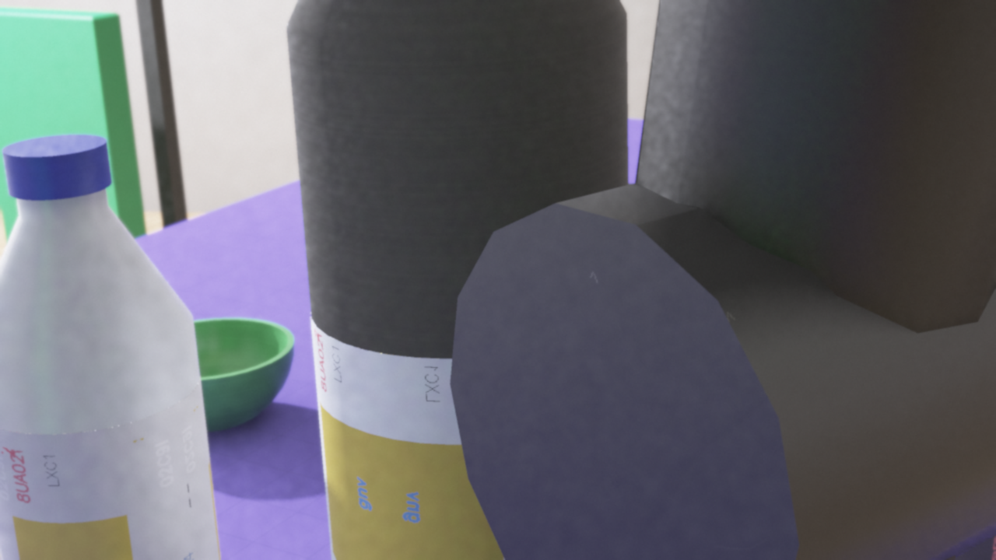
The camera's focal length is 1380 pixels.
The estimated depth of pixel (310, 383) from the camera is 73.7 centimeters.
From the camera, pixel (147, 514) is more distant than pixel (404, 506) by 6.1 centimeters.
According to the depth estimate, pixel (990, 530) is 28.6 centimeters from the camera.
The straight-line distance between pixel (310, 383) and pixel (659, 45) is 50.9 centimeters.
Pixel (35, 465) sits 40.6 centimeters from the camera.
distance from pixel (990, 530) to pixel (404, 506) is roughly 14.5 centimeters
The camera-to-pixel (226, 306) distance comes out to 86.1 centimeters.
